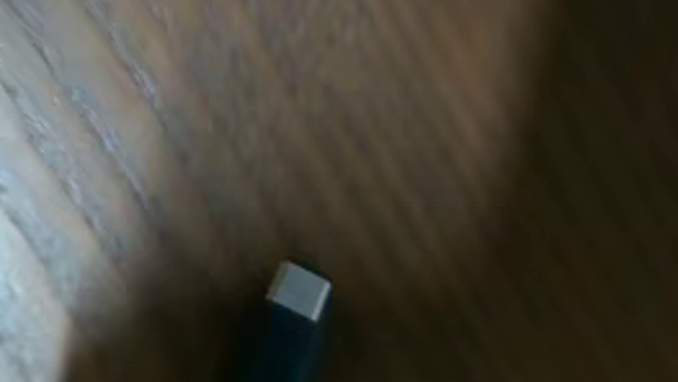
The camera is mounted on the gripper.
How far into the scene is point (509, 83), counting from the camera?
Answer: 5.0 in.
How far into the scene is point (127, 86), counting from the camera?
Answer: 4.5 in.
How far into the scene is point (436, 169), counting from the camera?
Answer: 4.9 in.
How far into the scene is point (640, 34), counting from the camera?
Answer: 5.1 in.
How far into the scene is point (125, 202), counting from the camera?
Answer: 4.6 in.
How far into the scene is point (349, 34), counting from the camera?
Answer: 4.7 in.
